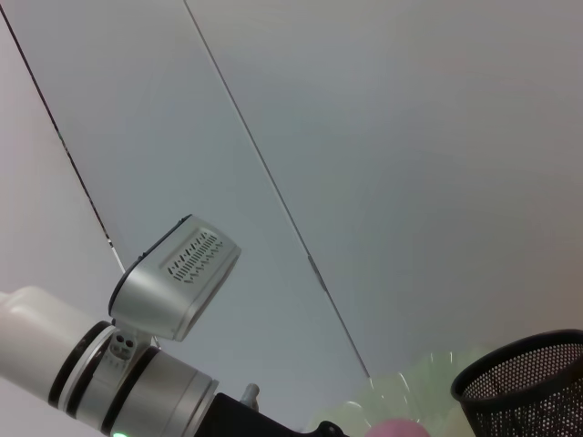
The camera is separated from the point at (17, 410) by 0.77 metres.
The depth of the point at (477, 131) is 0.49 metres.
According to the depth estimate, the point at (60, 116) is 0.93 metres from the camera.
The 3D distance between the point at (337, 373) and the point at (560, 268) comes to 0.31 metres.
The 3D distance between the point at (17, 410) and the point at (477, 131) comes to 0.70 metres.
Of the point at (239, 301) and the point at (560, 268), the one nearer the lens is the point at (560, 268).
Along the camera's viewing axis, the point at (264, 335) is 0.75 metres out.
